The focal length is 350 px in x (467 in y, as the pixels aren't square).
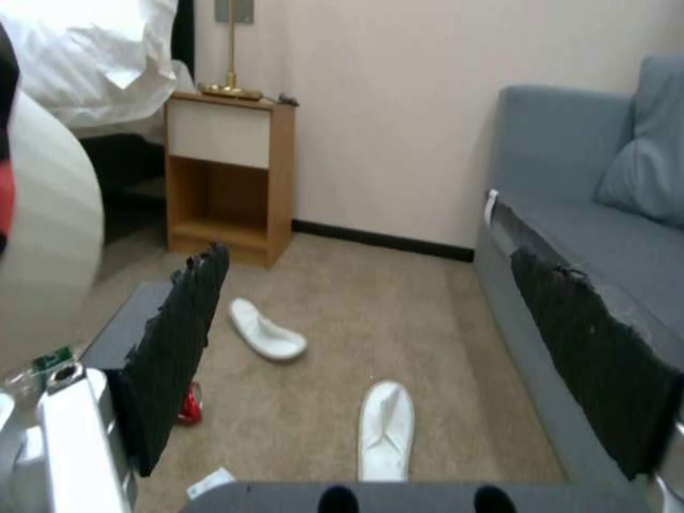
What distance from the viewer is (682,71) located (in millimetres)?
1035

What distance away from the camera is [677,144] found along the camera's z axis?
0.991 metres

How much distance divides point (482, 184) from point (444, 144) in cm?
20.5

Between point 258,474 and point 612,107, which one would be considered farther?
point 612,107

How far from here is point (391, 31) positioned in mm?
1406

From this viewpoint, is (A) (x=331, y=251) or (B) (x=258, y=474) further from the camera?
(A) (x=331, y=251)

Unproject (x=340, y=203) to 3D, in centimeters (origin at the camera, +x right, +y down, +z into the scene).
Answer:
(-0.6, -18.8, 157.2)

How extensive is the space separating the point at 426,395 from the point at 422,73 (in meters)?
1.026

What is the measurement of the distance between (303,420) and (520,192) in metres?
1.048

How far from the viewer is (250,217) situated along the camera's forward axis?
150.2cm

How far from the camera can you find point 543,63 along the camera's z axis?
4.381 ft

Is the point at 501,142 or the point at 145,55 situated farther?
the point at 501,142

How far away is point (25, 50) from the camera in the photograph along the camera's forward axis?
764 mm

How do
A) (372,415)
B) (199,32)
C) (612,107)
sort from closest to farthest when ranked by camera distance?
(372,415)
(612,107)
(199,32)

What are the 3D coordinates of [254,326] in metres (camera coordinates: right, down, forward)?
(-0.230, 0.134, 0.906)

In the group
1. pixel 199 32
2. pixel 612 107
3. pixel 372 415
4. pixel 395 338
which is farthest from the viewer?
pixel 199 32

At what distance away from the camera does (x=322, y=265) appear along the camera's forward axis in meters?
1.345

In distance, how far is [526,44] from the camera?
1.333 meters

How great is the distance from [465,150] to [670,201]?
668mm

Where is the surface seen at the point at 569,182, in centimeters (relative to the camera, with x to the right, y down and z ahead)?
(82.5, -20.9, 124.5)

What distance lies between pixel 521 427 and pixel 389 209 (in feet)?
3.049

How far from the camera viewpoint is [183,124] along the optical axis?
117.1 cm

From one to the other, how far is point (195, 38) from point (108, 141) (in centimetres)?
58.2
